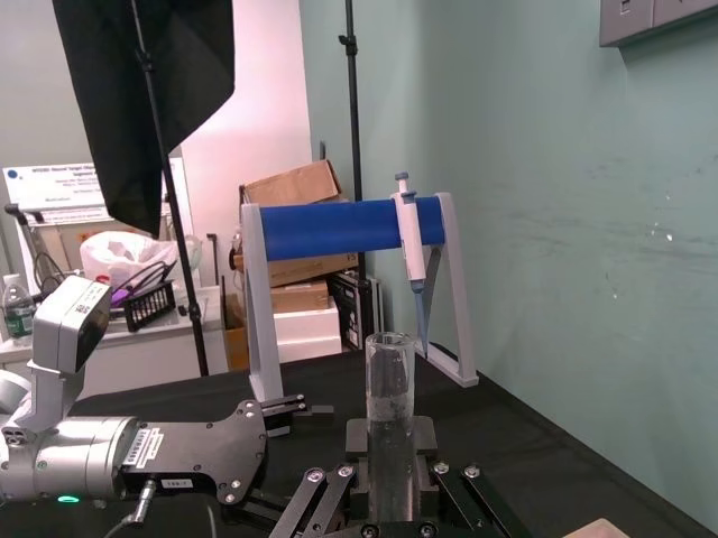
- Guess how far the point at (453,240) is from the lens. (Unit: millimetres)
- ~645 millimetres.
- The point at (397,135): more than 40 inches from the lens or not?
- Yes.
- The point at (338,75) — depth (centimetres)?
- ~204.3 centimetres.
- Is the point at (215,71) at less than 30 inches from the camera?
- No.
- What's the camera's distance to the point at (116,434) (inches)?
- ~12.2 inches.
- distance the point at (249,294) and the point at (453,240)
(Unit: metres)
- ~0.298 metres.
